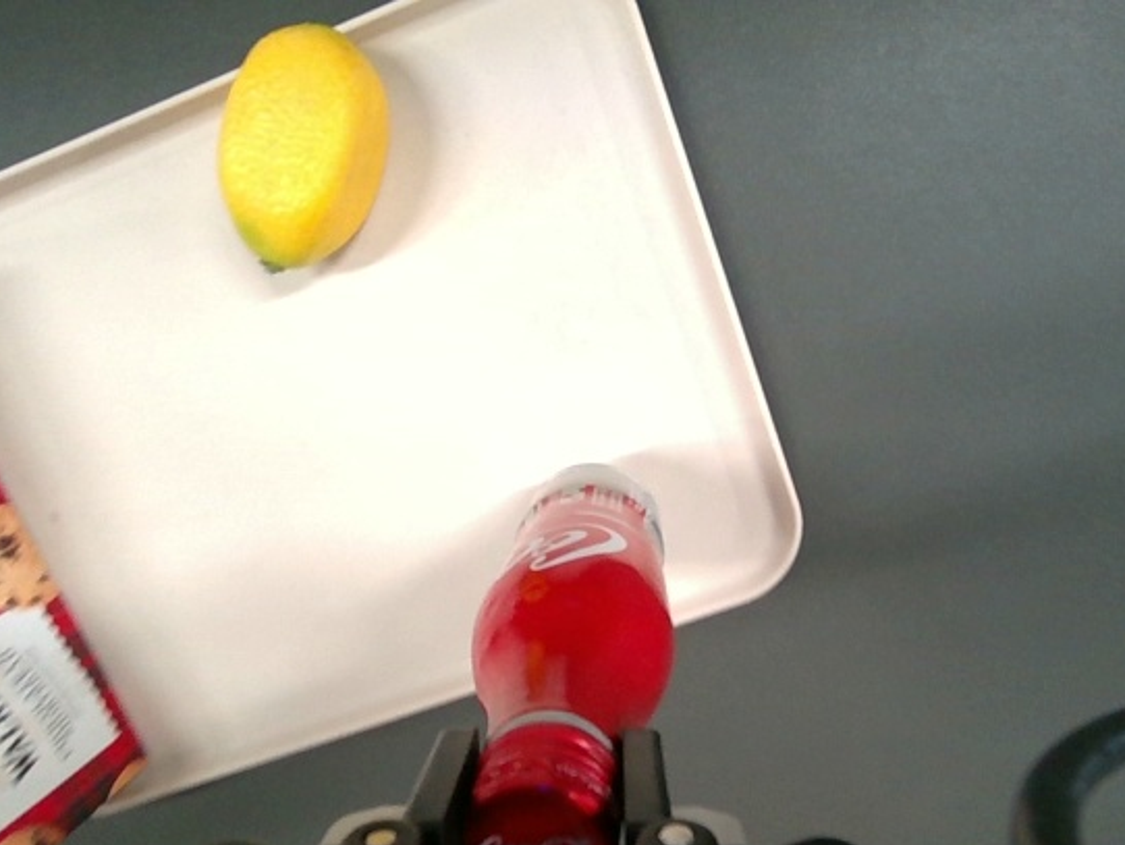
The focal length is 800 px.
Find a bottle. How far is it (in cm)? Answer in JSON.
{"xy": [571, 632], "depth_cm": 17.9}
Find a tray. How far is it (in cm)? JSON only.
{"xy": [268, 476], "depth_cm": 34.0}
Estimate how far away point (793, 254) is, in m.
0.319
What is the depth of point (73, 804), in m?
0.313
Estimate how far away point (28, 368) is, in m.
0.332
